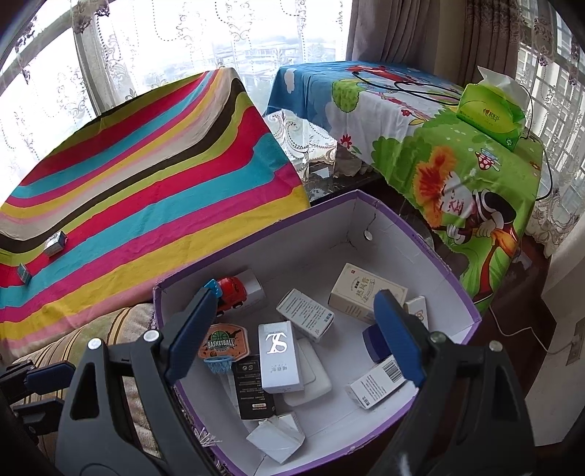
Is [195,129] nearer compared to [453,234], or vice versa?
[453,234]

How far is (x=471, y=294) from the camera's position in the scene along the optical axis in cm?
24.0

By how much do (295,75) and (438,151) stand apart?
1.344 ft

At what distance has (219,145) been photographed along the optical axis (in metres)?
0.406

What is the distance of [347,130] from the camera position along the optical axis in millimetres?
424

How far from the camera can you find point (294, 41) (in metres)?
0.568

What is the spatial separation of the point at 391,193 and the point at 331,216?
92.8 centimetres

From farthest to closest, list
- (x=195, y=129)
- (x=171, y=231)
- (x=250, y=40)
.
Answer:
(x=250, y=40) → (x=195, y=129) → (x=171, y=231)

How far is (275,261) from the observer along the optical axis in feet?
1.018

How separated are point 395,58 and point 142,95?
0.950 m

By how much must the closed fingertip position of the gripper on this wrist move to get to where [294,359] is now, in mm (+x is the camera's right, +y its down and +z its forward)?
(-2, 106, 86)

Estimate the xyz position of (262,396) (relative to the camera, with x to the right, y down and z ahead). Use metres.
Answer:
(-0.038, 0.191, 0.201)

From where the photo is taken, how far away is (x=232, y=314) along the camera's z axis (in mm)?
265

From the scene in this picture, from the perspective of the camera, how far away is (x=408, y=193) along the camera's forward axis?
35.1 centimetres

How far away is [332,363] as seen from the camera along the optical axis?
0.257 m

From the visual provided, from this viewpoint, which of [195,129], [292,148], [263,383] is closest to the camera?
[263,383]

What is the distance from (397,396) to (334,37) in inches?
38.54

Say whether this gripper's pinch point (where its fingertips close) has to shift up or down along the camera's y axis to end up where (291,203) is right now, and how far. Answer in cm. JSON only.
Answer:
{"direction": "up", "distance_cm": 7.0}

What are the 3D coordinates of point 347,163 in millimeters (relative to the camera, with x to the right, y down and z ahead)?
(261, -324, 1089)

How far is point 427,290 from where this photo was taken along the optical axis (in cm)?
24.9

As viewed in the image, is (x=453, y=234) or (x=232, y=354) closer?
(x=232, y=354)

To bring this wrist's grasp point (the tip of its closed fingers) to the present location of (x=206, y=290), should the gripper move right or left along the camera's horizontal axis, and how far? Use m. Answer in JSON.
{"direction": "left", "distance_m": 0.046}

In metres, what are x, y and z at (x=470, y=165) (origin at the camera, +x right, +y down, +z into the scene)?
(0.232, -0.083, 0.224)

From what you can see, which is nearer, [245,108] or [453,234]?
[453,234]

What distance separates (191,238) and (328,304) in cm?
20.9

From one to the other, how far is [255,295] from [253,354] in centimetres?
8.1

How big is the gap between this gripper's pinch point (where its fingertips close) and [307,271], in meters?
0.222
